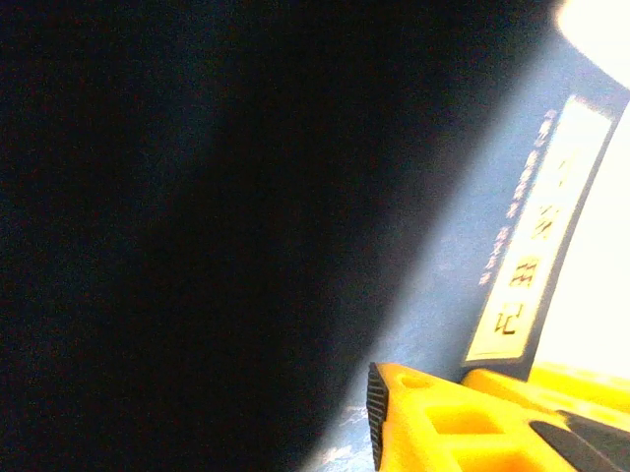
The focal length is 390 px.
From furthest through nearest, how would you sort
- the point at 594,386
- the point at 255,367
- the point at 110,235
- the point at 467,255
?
the point at 594,386 > the point at 467,255 > the point at 255,367 > the point at 110,235

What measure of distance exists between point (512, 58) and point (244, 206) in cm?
7.9

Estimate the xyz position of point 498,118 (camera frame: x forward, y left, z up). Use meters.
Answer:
(0.103, -0.051, 0.032)

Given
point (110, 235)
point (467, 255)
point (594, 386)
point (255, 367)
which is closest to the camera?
point (110, 235)

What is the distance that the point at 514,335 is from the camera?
144 mm

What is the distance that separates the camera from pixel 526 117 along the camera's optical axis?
0.108 meters

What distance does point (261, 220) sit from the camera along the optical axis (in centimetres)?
8.1

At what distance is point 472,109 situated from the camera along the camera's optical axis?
9.8cm

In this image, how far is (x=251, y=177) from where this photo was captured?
7.7cm

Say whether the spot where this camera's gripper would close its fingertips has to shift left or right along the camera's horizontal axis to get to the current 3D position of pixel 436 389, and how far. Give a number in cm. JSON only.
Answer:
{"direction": "right", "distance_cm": 2.4}

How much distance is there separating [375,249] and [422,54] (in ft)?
0.152

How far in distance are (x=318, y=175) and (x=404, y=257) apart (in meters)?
0.036

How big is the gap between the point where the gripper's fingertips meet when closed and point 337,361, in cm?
1.1

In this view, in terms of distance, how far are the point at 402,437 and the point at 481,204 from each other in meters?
0.073

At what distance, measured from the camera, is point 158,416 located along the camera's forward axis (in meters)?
0.073

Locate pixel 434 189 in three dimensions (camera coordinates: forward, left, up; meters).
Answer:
(0.101, -0.033, 0.013)

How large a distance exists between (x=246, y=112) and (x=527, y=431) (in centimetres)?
7.3

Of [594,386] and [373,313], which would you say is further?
[594,386]

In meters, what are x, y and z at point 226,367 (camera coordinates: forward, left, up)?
(0.086, 0.018, -0.028)

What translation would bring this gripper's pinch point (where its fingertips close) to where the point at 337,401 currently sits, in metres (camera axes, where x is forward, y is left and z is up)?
(0.013, -0.007, -0.011)

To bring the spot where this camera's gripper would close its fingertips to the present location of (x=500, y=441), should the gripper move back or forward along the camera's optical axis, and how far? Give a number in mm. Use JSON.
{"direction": "back", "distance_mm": 35}

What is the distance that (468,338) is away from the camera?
5.14 inches

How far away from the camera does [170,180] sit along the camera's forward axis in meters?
0.070

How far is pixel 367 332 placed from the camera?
105 mm

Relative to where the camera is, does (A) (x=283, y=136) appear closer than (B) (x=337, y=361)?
Yes

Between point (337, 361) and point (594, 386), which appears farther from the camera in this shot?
point (594, 386)
